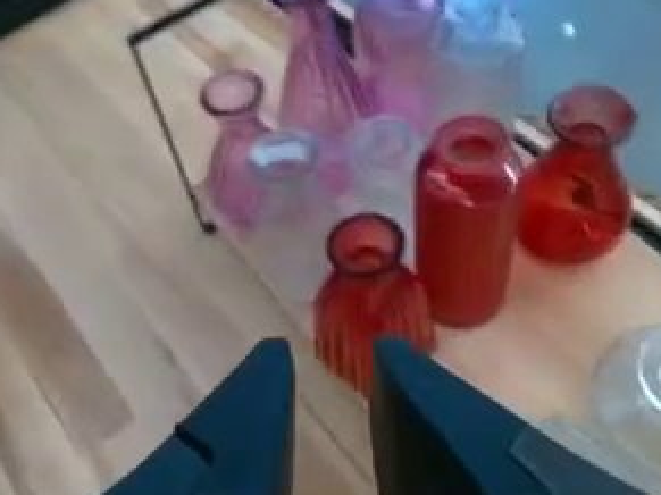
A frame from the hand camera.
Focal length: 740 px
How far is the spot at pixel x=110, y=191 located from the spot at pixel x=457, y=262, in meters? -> About 0.322 meters.
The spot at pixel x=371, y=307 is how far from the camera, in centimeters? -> About 37.1 centimeters.
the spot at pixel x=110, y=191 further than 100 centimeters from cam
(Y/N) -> N.
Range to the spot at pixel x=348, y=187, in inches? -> About 16.7 inches.
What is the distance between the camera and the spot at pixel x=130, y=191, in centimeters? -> About 58.7 centimeters.
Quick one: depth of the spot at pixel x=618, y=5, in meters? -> About 1.939 meters.
